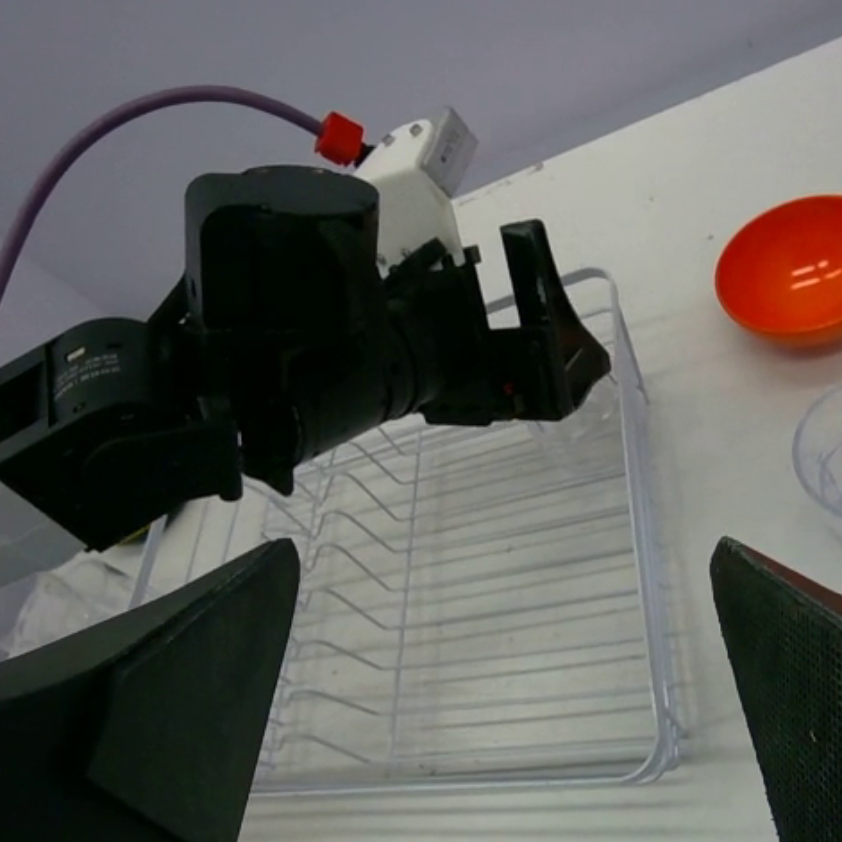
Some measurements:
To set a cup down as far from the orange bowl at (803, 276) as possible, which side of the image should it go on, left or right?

left

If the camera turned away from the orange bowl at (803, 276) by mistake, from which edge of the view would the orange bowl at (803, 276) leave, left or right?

right

